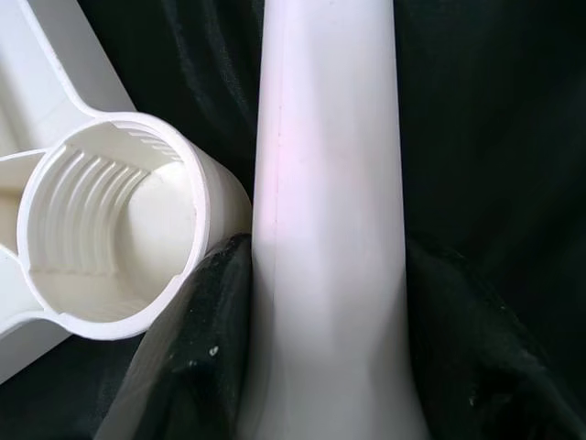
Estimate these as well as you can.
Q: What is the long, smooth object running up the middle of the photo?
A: It is a white tube that looks like a table leg.
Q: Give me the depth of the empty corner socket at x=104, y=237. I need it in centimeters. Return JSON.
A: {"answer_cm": 12.0}
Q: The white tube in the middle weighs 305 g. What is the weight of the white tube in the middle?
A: 305 g
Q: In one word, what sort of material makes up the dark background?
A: Fabric
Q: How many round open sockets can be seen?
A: Just one
